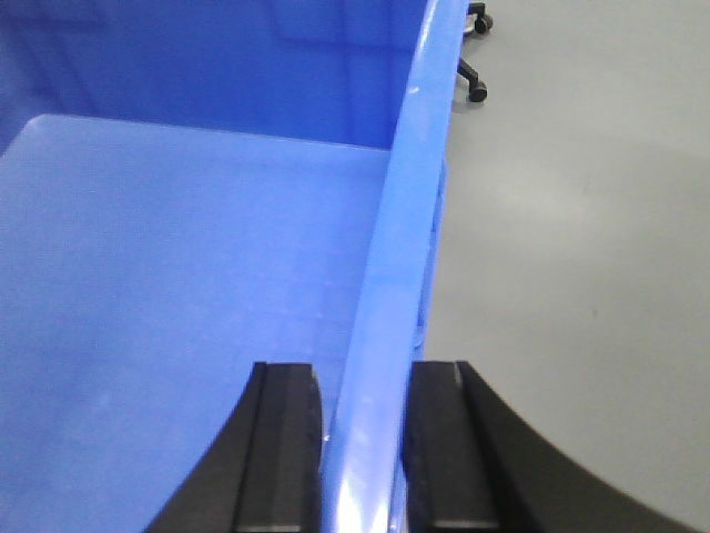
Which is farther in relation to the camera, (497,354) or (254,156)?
(497,354)

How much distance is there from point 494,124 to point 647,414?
2.723 ft

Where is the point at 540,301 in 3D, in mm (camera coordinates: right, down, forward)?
(410, 112, 1216)

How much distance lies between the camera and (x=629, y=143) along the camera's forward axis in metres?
1.473

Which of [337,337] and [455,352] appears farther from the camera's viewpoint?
[455,352]

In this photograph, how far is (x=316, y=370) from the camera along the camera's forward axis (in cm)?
33.3

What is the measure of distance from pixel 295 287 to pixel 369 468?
230mm

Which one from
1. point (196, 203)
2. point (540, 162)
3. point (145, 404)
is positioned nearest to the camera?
point (145, 404)

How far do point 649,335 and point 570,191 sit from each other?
0.406 metres

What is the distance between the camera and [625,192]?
1.346 metres

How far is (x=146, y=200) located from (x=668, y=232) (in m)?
1.283

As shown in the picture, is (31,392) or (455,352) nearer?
(31,392)

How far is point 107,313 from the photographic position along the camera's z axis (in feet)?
1.046

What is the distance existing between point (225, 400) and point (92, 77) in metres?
0.215

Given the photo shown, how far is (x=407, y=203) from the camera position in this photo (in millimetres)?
157

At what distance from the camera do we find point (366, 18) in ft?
1.000

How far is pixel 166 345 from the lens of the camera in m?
0.302

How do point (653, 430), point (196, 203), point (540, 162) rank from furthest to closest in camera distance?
1. point (540, 162)
2. point (653, 430)
3. point (196, 203)

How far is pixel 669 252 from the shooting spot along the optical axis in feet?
4.213

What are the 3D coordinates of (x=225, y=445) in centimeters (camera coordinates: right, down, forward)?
(-2.1, 3.1, 8.9)

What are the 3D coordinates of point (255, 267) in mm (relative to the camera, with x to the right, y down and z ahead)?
(-60, 10, 332)

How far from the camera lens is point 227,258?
1.103 ft

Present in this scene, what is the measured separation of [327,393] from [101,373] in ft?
0.444
